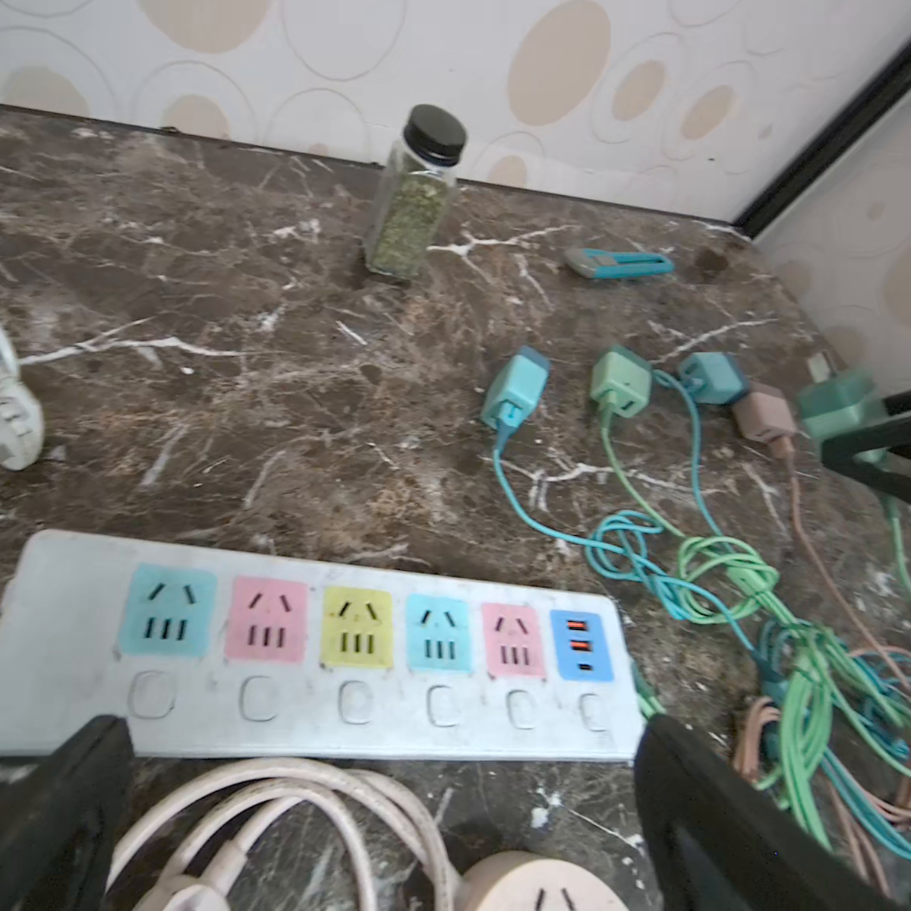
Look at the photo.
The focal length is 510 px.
Input: For a straight-on approach to the spice jar at <414, 191>, what lateral and vertical repositioning does the gripper need first? [mm]
Output: You'd go 29mm to the right and 82mm up.
Input: By how much should the gripper move forward to bring its tips level with the spice jar at <414, 191>? [mm]
Output: 331mm in the pointing direction.
